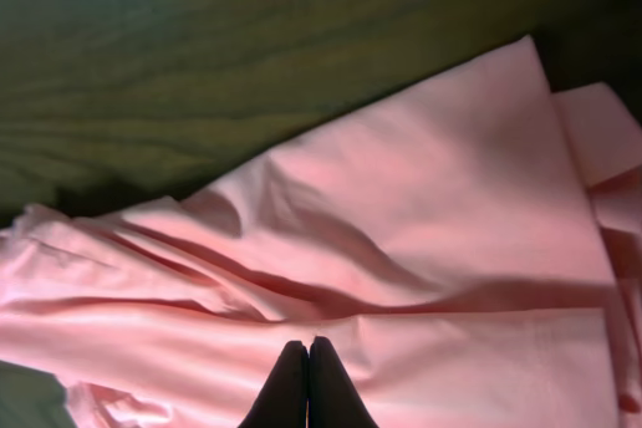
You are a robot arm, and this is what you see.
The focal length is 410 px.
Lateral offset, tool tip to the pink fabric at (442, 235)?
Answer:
right by 2.1 inches
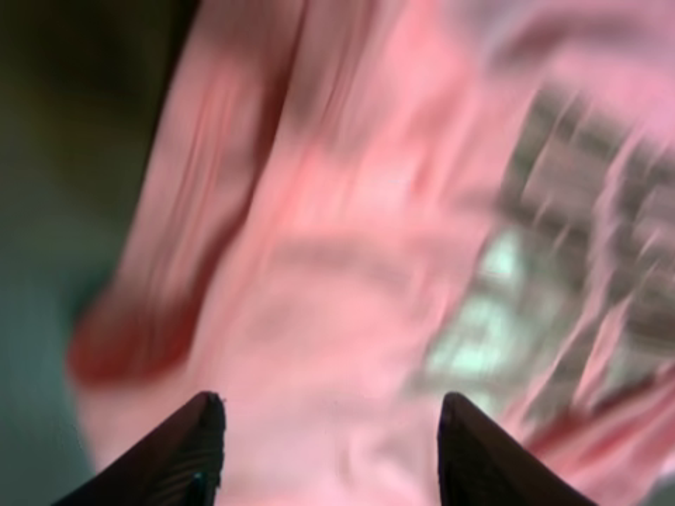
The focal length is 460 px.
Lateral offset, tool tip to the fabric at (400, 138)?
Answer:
right by 1.2 inches
